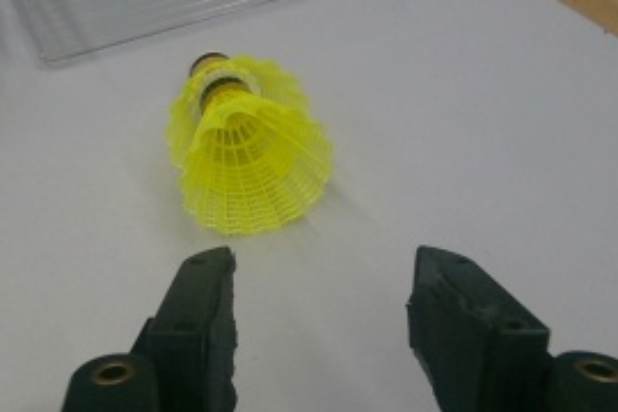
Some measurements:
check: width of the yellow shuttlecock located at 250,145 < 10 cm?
yes

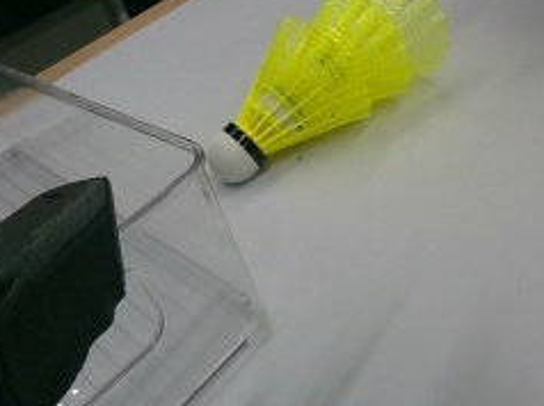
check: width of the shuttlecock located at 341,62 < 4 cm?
no

